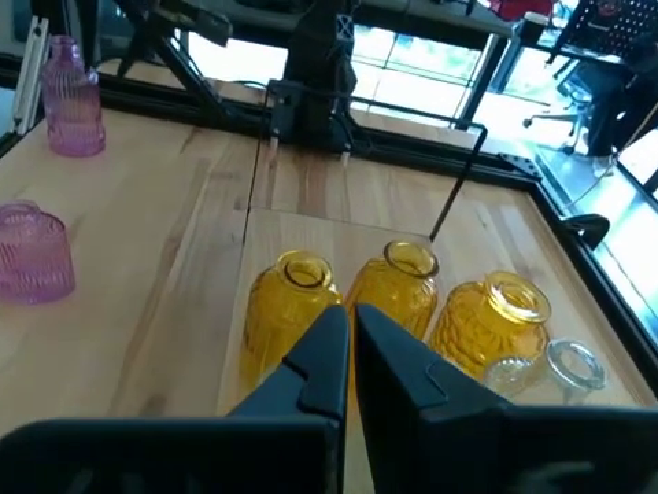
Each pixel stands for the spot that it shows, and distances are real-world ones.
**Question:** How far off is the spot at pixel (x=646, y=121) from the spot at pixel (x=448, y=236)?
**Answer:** 3083mm

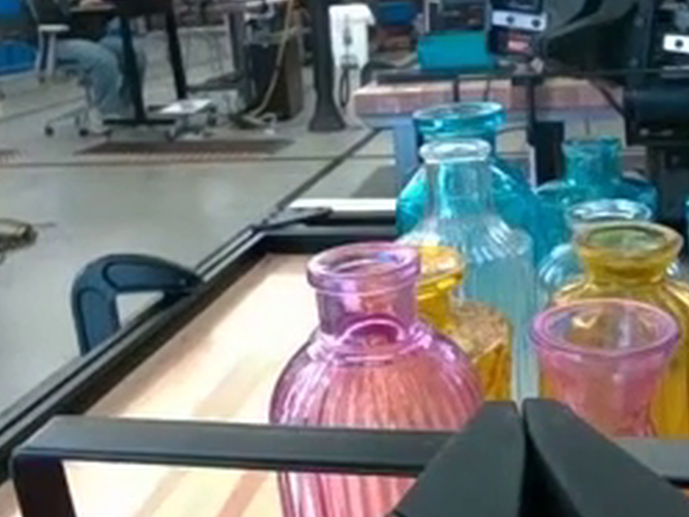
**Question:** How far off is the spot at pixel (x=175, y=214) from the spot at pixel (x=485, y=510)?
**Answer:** 4316mm

